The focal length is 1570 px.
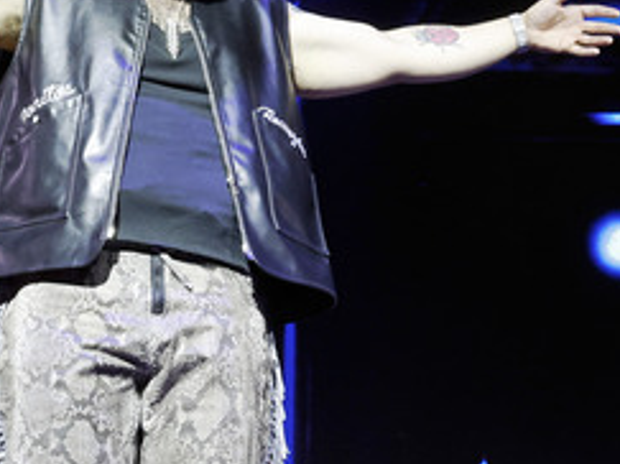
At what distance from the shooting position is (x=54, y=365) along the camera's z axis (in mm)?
2970

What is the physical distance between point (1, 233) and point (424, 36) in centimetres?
104

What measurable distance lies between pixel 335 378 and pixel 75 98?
880cm

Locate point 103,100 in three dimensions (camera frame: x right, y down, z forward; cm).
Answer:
(-40, -26, 317)

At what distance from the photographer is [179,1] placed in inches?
134

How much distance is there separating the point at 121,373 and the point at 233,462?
270 mm

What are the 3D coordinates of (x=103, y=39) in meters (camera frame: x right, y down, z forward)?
(-0.41, -0.39, 3.24)

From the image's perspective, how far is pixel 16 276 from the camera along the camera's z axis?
307cm

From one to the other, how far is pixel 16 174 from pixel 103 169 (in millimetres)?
187

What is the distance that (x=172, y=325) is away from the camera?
9.92 ft

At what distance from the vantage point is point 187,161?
10.5 ft

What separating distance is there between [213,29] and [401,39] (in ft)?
1.42

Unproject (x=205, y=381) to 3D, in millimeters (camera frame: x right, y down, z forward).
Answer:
(-195, 283, 3017)

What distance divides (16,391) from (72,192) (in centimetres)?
39

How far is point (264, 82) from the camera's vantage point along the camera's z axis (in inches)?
131

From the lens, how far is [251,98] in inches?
129

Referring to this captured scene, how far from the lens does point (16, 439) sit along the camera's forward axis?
2.96m

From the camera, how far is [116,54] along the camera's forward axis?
323 cm
